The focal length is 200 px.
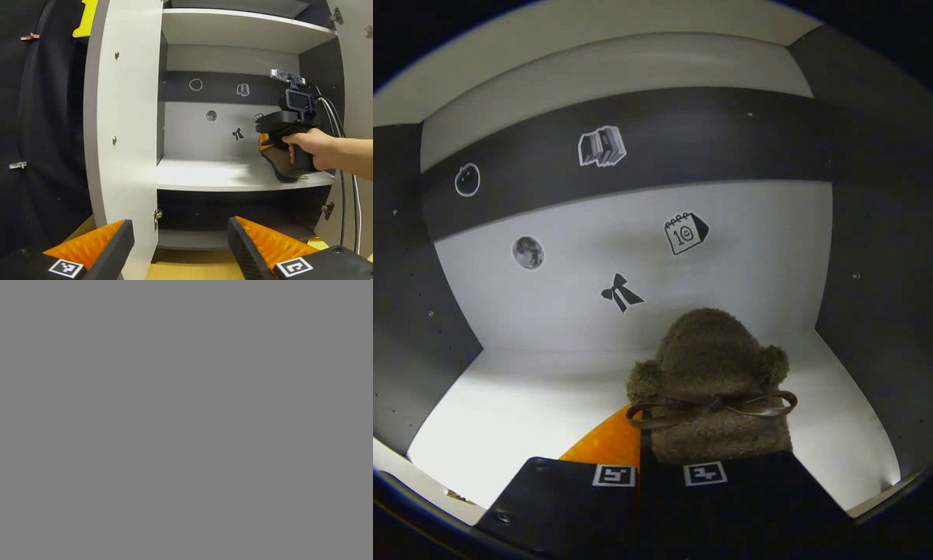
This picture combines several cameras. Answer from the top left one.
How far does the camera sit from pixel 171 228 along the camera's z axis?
0.540 m

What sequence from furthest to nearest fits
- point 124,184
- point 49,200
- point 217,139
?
point 49,200
point 217,139
point 124,184

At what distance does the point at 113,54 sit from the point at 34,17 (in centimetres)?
106.6

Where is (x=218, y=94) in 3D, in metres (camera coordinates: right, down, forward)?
(0.113, -0.180, 0.681)

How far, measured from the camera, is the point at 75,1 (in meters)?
0.734

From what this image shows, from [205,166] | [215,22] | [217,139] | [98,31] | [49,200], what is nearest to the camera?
[98,31]

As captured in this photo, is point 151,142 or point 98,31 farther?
point 151,142

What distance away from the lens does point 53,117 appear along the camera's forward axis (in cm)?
81.6

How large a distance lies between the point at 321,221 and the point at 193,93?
0.632m

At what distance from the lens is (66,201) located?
0.888 m

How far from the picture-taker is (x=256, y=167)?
23.25 inches

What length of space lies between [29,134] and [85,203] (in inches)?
19.86

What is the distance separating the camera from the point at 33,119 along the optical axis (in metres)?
0.767

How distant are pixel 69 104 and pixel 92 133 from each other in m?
0.850

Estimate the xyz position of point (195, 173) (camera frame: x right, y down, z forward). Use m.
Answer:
(0.024, 0.105, 0.533)

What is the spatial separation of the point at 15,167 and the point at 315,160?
1.116m

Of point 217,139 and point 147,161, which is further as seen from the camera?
point 217,139

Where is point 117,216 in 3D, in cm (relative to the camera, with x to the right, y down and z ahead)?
(-8.2, 10.6, 21.5)

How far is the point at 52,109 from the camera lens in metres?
0.810

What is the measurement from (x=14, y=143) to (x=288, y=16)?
135.6 cm

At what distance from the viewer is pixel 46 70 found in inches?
29.93

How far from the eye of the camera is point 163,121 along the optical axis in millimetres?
669
